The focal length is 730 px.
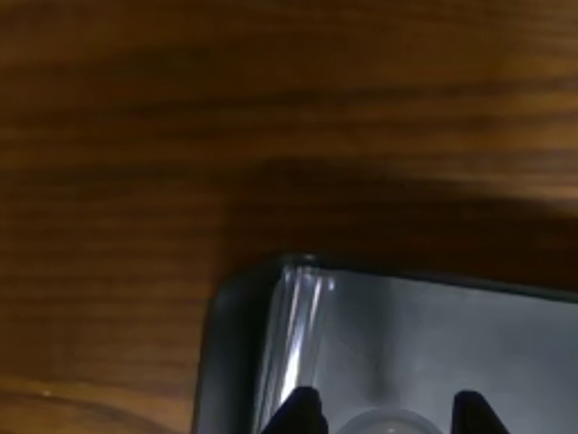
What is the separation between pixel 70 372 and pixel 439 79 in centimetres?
15.1

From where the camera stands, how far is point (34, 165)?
24.7 cm

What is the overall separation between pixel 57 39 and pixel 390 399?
0.518ft

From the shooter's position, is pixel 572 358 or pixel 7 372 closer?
pixel 572 358

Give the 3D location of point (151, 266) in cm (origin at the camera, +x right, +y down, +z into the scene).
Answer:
(-4.3, 1.5, 24.4)

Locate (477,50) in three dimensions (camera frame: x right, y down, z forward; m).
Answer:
(0.061, -0.054, 0.227)

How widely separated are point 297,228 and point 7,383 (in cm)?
10.6

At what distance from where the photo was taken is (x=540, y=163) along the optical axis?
22.6 centimetres

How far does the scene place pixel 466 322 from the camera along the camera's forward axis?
22.9 centimetres

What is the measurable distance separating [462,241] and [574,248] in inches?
1.43

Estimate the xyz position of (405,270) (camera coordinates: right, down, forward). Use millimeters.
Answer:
(38, 17, 230)

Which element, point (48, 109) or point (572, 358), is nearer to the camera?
point (572, 358)

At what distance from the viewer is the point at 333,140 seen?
234 mm

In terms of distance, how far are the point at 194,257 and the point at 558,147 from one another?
12.3 cm

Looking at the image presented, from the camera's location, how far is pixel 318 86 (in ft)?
0.767

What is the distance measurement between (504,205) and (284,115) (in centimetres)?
7.7

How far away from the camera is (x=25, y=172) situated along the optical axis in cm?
24.8

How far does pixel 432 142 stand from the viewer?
9.05 inches

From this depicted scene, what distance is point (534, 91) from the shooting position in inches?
8.86

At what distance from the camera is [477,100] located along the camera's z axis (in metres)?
0.227
